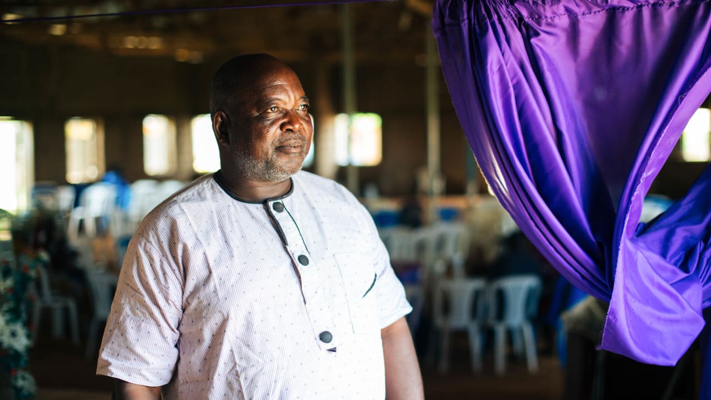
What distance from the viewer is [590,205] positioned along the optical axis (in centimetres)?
158

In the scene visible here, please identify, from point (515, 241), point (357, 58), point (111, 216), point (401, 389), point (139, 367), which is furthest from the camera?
point (357, 58)

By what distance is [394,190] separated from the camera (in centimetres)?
1598

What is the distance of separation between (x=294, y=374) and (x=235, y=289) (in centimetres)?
21

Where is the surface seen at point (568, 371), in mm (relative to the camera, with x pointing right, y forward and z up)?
(1162, 3873, -938)

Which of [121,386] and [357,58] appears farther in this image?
[357,58]

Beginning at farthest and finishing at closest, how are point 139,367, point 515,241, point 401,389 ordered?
point 515,241
point 401,389
point 139,367

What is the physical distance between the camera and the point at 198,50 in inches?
500

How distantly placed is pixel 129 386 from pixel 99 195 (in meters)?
11.8

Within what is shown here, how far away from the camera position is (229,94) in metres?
1.56

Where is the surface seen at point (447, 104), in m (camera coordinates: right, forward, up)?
(1.95, 15.06, 2.03)

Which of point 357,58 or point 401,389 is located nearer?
point 401,389

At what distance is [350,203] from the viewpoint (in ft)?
5.67

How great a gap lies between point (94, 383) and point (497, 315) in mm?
3097

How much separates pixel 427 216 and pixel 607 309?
9.92 m

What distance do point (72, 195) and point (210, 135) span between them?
4.14 m

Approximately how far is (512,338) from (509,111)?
4.67m

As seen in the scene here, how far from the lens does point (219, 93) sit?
1581mm

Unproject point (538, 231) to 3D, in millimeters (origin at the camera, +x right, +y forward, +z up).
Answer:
(400, 1550, -70)

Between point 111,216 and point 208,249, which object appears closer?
point 208,249

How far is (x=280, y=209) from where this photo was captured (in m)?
1.59

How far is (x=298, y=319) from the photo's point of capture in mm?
1488

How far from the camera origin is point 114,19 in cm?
1026
